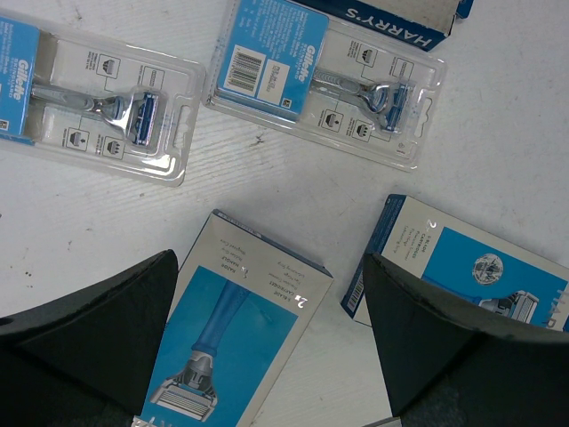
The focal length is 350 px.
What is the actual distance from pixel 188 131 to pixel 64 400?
0.242 meters

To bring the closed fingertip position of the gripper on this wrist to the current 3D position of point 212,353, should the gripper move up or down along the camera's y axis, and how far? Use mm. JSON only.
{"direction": "down", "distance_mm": 91}

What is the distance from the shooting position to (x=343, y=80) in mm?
285

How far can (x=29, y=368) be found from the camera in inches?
2.49

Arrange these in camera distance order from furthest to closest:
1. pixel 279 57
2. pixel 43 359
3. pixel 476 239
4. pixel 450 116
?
pixel 450 116
pixel 476 239
pixel 279 57
pixel 43 359

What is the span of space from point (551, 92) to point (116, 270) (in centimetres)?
42.5

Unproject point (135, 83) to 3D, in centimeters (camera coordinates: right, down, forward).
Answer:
(-11.7, -10.7, 27.7)

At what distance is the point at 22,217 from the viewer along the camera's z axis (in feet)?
0.916

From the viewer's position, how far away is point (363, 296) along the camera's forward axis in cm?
28.6

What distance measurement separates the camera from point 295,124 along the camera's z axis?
0.296m

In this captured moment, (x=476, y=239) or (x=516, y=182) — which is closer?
(x=476, y=239)

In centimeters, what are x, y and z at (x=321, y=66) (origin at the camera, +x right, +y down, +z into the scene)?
(3.2, -12.6, 29.0)

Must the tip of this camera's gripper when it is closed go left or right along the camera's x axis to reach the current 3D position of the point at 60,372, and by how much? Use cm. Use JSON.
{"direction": "left", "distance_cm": 4.1}

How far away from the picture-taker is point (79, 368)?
7.9 centimetres

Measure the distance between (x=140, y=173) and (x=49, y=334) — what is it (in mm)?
236

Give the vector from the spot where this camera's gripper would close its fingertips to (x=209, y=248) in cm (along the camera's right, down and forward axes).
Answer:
(-5.1, 0.7, 11.7)

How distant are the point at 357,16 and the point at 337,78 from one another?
0.051 meters

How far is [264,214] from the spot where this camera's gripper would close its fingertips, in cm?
15.5

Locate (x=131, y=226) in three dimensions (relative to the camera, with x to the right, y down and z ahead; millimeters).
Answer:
(-126, 8, 290)

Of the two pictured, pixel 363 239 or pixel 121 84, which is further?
pixel 363 239

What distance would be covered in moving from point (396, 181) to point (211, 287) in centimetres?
18.6

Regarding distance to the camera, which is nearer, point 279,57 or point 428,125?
point 279,57

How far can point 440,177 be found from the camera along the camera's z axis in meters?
0.319

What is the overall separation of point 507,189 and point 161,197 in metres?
0.317

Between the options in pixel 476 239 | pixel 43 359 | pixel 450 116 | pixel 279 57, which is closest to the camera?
pixel 43 359

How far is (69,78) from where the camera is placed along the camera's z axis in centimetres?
26.9

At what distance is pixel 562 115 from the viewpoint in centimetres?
32.8
